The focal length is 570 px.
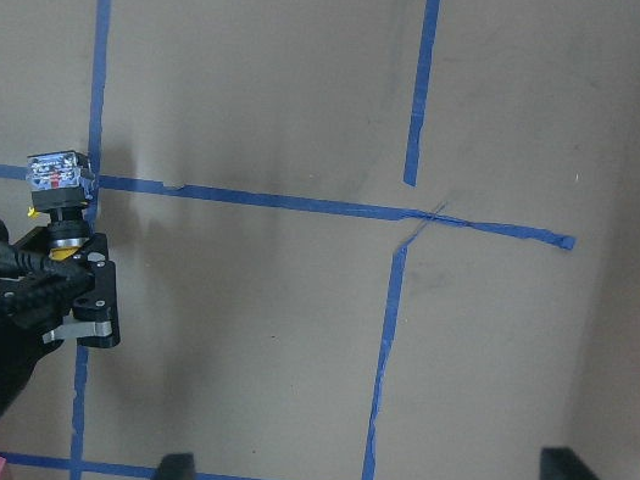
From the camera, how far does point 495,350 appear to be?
0.448m

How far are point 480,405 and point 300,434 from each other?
0.148m

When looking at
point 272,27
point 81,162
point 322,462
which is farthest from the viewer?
point 322,462

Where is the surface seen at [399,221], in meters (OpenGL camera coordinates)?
(0.061, 0.015, -0.439)

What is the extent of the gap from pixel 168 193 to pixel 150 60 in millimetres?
99

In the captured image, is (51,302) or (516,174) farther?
(516,174)

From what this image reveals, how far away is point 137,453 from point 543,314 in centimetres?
34.6

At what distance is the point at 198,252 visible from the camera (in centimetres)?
44.2

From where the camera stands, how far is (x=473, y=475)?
18.00 inches

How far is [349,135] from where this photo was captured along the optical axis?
1.423 ft

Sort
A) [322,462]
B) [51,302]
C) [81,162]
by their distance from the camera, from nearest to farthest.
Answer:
[51,302] < [81,162] < [322,462]

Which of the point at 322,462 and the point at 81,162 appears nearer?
the point at 81,162

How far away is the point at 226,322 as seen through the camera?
0.446 m

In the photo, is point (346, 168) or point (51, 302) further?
point (346, 168)

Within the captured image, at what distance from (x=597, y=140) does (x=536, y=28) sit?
0.316 ft

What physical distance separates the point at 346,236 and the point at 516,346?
0.161 meters

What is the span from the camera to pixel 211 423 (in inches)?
17.85

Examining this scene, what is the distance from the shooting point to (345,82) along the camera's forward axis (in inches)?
16.93

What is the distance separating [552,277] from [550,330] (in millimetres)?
43

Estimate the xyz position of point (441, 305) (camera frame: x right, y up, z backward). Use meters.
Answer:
(0.096, -0.052, -0.445)

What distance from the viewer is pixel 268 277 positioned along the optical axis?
17.45 inches

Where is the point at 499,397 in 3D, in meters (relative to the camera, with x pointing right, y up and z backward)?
(0.144, -0.127, -0.452)

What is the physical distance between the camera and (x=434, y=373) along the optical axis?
17.71 inches
